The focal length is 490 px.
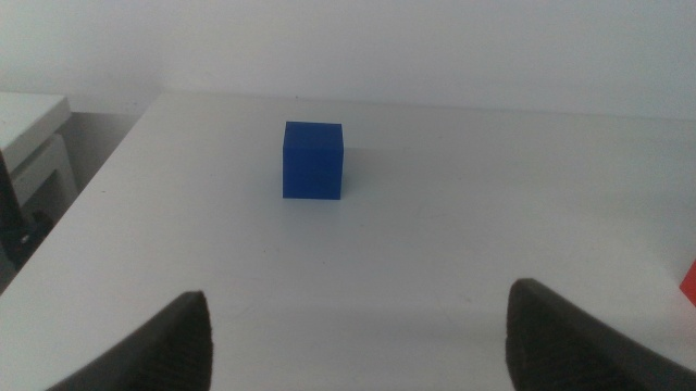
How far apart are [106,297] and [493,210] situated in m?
0.315

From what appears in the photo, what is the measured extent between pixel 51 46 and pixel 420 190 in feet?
1.555

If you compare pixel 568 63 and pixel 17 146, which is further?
pixel 568 63

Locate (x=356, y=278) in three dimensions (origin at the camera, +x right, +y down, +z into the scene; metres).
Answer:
(0.006, 0.060, 0.353)

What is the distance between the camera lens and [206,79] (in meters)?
0.616

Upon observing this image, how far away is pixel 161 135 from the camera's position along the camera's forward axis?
0.526 metres

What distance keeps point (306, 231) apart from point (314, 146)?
0.237 ft

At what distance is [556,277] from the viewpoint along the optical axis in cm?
36.7

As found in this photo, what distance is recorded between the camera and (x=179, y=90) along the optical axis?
625 millimetres

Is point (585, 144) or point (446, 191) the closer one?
point (446, 191)

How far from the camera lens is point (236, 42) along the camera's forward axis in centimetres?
59.1

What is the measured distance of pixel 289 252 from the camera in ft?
1.230

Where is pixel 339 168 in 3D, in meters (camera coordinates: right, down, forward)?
(-0.007, -0.023, 0.419)

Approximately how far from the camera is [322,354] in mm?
294

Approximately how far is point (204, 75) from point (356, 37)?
193 mm

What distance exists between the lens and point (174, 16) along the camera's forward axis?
57.5 cm

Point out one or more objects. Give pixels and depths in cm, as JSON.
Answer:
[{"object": "blue cube", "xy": [313, 162], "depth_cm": 41.3}]

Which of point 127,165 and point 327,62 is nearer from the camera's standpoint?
point 127,165
